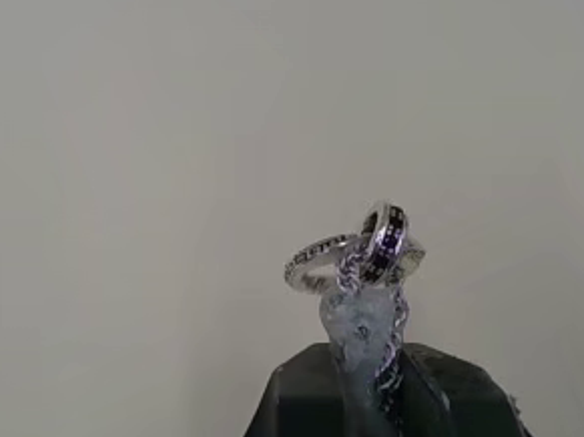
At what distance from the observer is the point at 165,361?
14.5 cm

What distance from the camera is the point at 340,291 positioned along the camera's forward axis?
91 mm

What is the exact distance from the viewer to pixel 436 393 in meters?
0.076

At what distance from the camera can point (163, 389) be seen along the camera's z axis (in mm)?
141

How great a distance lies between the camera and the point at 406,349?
0.089 meters

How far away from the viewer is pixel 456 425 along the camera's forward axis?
7.1cm
